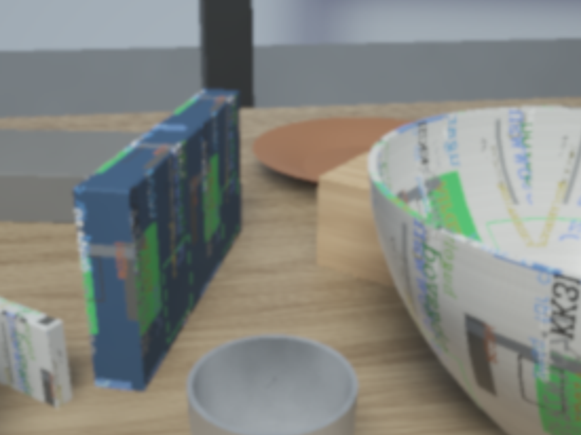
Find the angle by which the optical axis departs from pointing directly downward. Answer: ~67°
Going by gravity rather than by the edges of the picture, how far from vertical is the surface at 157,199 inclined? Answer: ~0°
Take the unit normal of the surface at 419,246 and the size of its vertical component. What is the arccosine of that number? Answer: ~83°
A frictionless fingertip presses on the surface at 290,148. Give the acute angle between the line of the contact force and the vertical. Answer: ~24°
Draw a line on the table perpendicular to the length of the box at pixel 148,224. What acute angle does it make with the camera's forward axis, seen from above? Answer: ~80°
